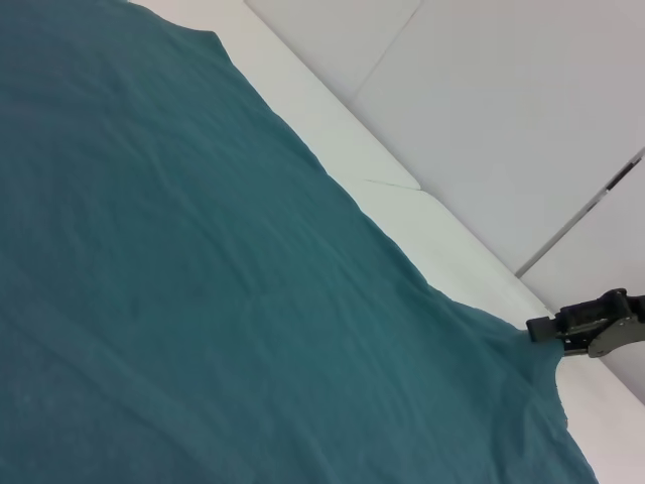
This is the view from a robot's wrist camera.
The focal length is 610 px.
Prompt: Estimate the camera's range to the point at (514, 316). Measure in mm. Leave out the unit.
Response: 707

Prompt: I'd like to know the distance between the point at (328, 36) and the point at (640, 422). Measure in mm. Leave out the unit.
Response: 700

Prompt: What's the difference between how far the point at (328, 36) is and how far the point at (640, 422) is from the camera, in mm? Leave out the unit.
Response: 299

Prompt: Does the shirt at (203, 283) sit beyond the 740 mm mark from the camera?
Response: No.

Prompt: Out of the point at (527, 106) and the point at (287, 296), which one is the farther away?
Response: point at (527, 106)

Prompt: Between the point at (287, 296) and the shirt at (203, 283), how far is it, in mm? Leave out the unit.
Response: 70

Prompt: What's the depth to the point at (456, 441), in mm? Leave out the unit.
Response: 407

